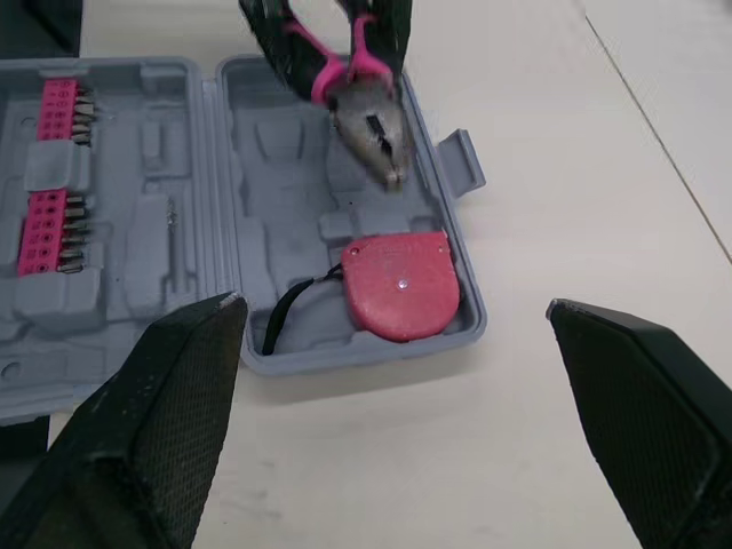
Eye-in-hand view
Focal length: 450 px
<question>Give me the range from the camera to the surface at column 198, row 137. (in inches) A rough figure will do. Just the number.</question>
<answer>9</answer>
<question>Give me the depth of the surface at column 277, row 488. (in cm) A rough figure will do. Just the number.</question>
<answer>20</answer>
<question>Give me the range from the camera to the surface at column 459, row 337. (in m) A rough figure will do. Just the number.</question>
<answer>0.21</answer>
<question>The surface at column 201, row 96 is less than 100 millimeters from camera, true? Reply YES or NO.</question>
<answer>NO.</answer>
